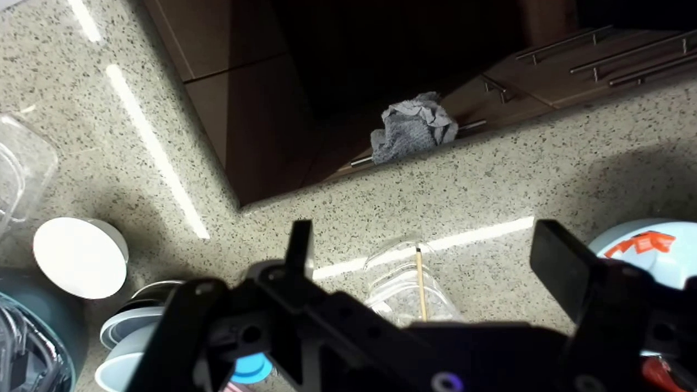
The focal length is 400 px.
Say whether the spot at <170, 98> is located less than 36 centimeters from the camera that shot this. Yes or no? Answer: no
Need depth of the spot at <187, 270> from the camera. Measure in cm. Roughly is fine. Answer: about 61 centimeters
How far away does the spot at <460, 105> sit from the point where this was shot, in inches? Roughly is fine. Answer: about 32 inches
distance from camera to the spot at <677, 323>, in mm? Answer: about 111 millimeters
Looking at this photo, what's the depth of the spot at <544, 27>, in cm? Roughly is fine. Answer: about 117 centimeters
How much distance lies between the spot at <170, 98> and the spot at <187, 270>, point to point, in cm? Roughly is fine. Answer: about 26 centimeters
